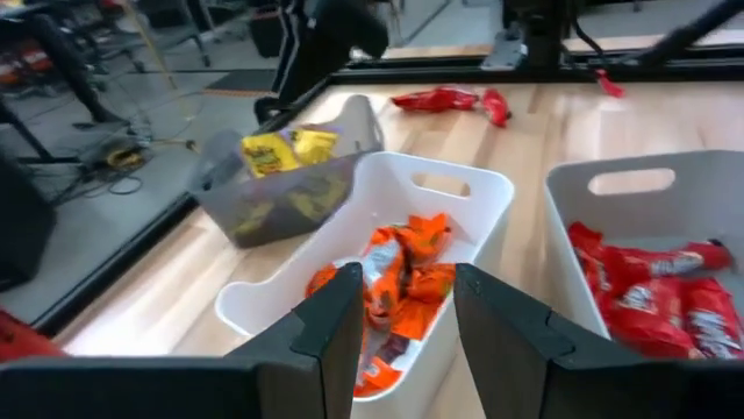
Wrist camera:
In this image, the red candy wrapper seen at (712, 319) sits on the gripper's right.
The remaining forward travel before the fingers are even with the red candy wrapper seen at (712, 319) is 97 millimeters.
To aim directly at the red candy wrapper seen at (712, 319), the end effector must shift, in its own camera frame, down.
